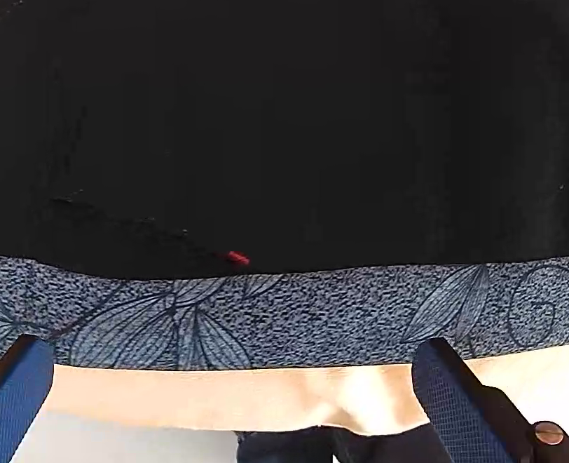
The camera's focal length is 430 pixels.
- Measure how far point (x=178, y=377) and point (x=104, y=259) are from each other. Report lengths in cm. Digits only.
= 7.2
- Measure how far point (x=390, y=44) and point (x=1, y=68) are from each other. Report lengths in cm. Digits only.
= 19.0
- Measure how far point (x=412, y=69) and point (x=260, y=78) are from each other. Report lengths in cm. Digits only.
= 7.5
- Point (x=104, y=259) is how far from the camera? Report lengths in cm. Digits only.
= 16.7
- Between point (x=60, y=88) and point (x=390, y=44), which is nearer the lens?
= point (x=60, y=88)
